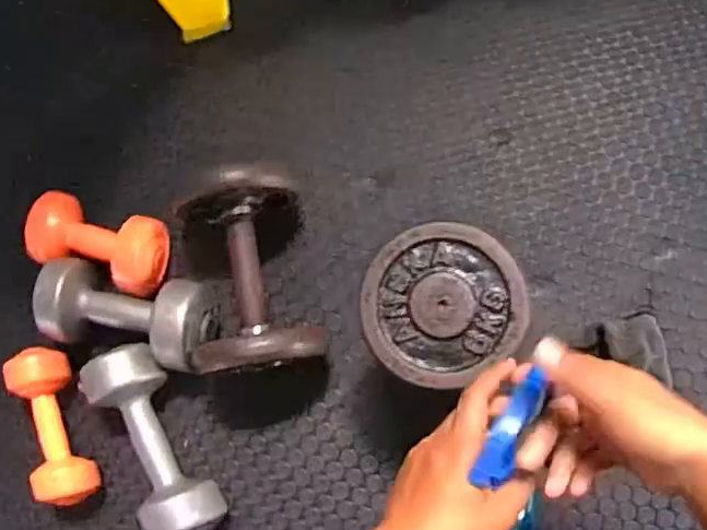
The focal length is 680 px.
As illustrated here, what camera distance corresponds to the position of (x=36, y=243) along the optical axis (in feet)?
2.338

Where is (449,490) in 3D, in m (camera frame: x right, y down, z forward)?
(0.056, 0.147, 0.418)

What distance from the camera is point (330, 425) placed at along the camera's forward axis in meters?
0.722

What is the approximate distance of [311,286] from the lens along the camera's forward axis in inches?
29.55

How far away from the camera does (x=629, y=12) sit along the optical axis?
27.94 inches

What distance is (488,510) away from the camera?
421 millimetres

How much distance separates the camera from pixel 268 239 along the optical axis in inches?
29.37

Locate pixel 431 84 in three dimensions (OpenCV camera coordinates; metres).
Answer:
(0.087, -0.206, 0.751)

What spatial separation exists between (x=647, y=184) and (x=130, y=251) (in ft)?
1.870

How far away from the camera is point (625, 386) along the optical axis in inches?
14.31

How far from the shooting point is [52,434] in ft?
2.340

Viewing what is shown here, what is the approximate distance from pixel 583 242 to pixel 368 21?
36.2 centimetres

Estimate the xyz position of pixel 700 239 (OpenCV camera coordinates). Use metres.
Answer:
(0.378, -0.021, 0.671)

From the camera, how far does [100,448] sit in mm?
764
